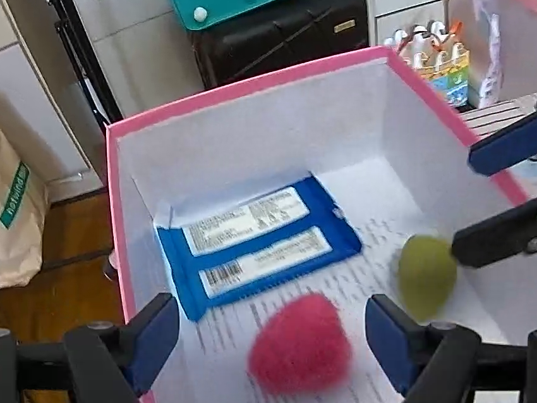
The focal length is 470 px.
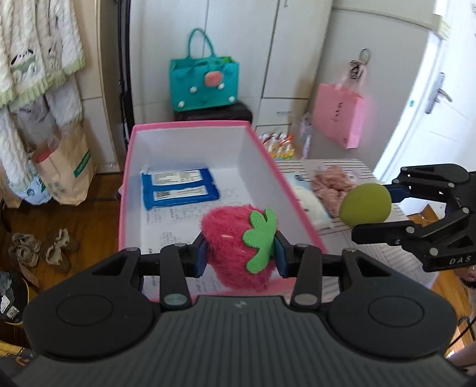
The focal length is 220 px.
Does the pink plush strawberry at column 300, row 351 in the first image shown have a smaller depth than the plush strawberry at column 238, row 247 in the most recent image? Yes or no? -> no
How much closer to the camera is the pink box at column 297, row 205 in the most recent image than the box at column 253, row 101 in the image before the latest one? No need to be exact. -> 2 inches
